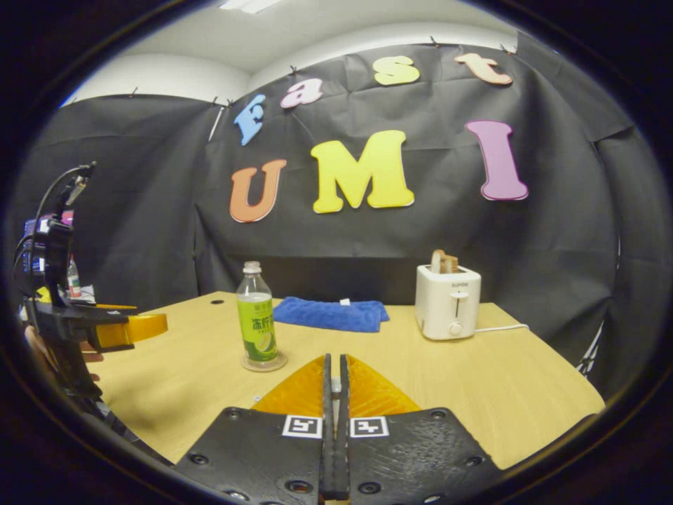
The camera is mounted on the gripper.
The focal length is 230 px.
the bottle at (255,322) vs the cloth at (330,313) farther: The cloth.
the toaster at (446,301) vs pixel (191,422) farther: The toaster at (446,301).
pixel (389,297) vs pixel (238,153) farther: Pixel (238,153).
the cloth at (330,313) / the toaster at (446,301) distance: 333 mm.
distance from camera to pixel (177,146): 1112 mm.
